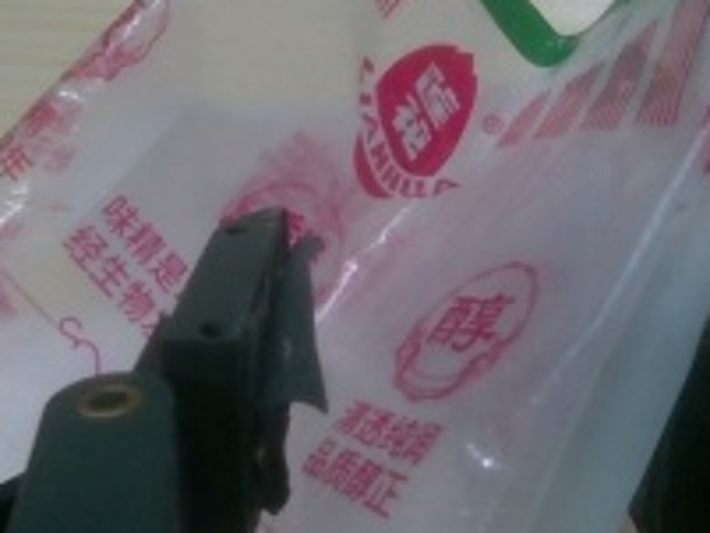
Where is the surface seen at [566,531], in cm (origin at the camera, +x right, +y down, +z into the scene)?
(2.0, 2.5, 7.5)

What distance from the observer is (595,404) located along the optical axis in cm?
7.5

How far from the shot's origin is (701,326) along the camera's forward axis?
0.08m

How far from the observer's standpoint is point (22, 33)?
9.79 inches

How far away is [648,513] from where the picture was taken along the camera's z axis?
81 mm

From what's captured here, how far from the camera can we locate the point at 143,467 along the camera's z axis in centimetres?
6.1

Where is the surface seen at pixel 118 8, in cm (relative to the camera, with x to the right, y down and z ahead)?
(-7.8, -8.5, 24.8)

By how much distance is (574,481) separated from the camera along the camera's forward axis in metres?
0.07

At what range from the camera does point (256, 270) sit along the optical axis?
0.277 ft

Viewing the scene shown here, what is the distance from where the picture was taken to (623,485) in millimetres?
74

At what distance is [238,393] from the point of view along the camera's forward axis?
7.2cm

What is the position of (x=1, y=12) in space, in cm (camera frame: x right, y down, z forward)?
(-12.2, -8.8, 25.9)
